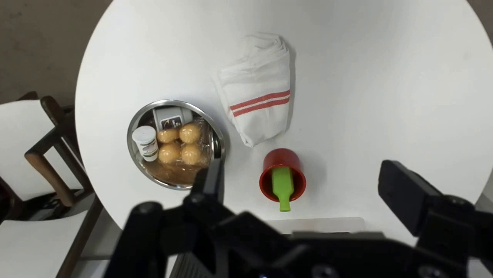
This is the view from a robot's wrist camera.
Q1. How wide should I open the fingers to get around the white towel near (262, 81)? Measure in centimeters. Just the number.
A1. 14.2

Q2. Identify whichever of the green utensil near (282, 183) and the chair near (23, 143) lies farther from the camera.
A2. chair

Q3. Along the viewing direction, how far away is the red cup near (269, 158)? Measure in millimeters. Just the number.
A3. 579

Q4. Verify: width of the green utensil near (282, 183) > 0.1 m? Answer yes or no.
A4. No.

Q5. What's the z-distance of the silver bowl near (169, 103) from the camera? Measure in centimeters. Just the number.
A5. 52.2

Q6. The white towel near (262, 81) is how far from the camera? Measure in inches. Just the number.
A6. 20.6

